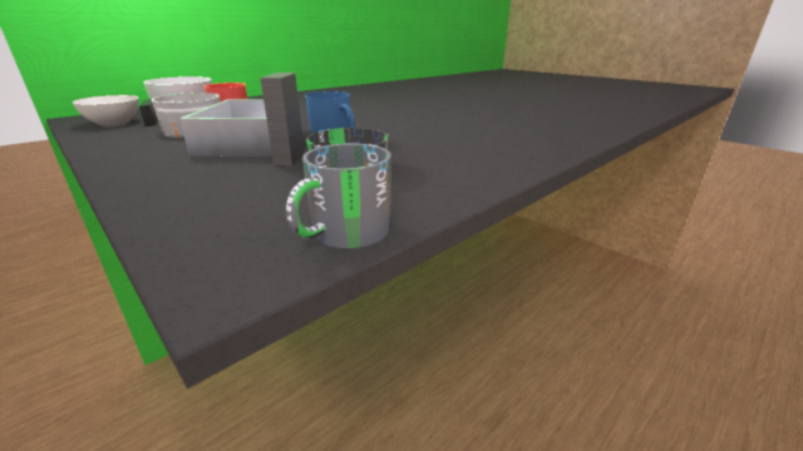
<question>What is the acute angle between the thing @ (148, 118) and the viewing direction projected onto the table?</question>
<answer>about 24°</answer>
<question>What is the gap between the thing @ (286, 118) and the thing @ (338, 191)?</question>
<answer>about 0.192m</answer>
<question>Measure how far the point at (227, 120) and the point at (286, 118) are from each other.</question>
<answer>about 0.117m</answer>
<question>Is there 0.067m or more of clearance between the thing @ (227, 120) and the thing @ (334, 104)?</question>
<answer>no</answer>
